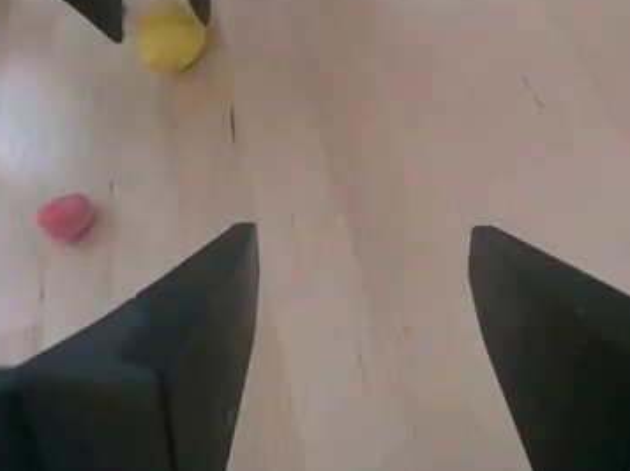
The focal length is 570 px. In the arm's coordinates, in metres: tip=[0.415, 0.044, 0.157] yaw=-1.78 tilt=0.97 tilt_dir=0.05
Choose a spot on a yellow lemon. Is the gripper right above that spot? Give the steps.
Yellow lemon: at (172, 30)
Where the gripper would land: (481, 400)
Offset right in the image ≈ -0.158 m
Offset up in the image ≈ 0.227 m
Image right, in the arm's axes = (cos(yaw), sin(yaw)) = (cos(-1.78), sin(-1.78)) = (-0.208, -0.978)
Image up, in the arm's axes = (-sin(yaw), cos(yaw)) = (0.978, -0.208)
Move = offset right * image right + offset up * image up = -0.158 * (-0.208, -0.978) + 0.227 * (0.978, -0.208) = (0.255, 0.107) m
New position = tip + move = (0.415, 0.044) + (0.255, 0.107) = (0.670, 0.151) m
Length of the move = sqrt(0.255^2 + 0.107^2) = 0.277 m
Lined up (within 0.02 m)? 0.277 >= 0.02, so no
